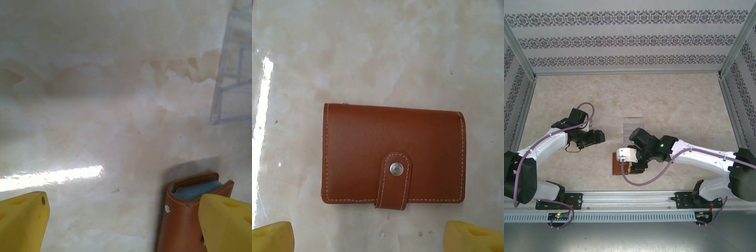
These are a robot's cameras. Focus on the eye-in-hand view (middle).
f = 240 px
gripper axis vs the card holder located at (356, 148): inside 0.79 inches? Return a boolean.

True

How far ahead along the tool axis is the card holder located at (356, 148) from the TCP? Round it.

Something like 0.08 meters.

